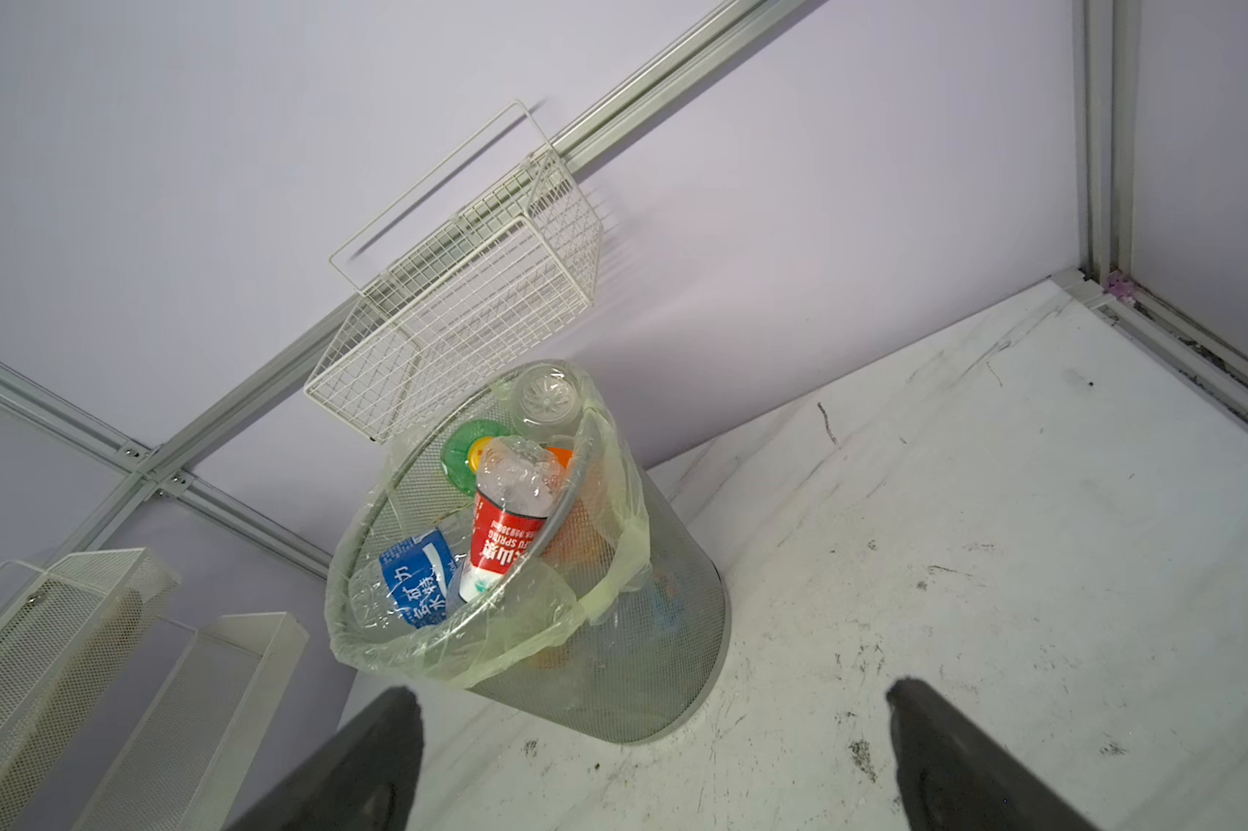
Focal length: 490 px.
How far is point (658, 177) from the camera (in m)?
0.496
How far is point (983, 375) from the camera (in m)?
0.525
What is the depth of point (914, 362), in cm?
58.3
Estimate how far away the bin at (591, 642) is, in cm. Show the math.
Actual size ≈ 23.2 cm
Opposite edges: (501, 702), (593, 386)
Size in pixels = √((593 − 501)² + (702 − 386)²) = 329 px
Distance from the camera = focal length × actual size ÷ size in pixels = 490 × 23.2 ÷ 329 = 34.6 cm
